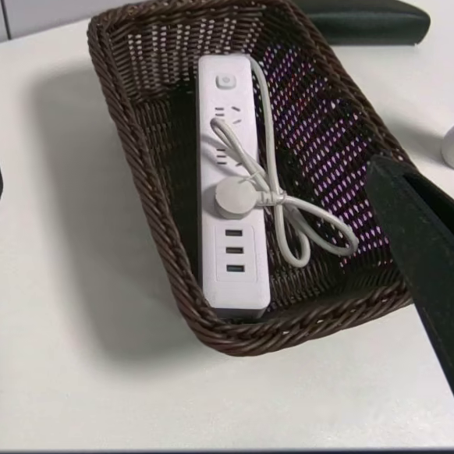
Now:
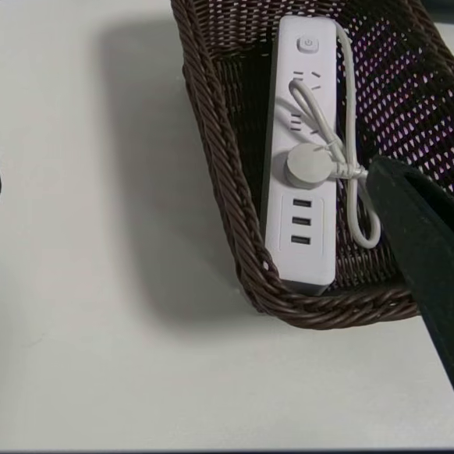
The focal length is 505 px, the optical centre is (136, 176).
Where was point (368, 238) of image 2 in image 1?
[299, 258]
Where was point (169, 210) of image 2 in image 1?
[112, 252]
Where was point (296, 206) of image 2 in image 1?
[229, 236]
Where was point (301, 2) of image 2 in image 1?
[216, 42]
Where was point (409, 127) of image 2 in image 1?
[325, 149]
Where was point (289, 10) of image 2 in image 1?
[206, 50]
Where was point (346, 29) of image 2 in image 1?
[261, 62]
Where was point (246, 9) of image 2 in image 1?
[166, 53]
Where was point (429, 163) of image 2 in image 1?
[346, 181]
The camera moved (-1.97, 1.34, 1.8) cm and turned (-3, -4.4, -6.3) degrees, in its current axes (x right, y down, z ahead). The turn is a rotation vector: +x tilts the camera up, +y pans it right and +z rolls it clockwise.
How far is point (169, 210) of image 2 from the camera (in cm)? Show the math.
In image 1: (112, 252)
Lens distortion: small
Without the rotation = (112, 252) rotated by (3, 4.4, 6.3) degrees = (144, 224)
Disparity in x = 144 - 169 = -25 px
Pixels from centre = 144 - 136 = 8 px
Depth = (focal length · move right - pixels from centre · move ahead) / disparity = (505 · (-1.97) - 8 · 1.8) / (-25) = (-994.85 - 14.4) / (-25) = -1009.25 / (-25) = 40.4 cm
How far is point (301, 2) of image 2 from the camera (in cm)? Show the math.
In image 1: (216, 42)
Lens distortion: small
Without the rotation = (216, 42) rotated by (3, 4.4, 6.3) degrees = (274, 23)
Disparity in x = 274 - 301 = -27 px
Pixels from centre = 274 - 136 = 138 px
Depth = (focal length · move right - pixels from centre · move ahead) / disparity = (505 · (-1.97) - 138 · 1.8) / (-27) = (-994.85 - 248.4) / (-27) = -1243.25 / (-27) = 46.0 cm
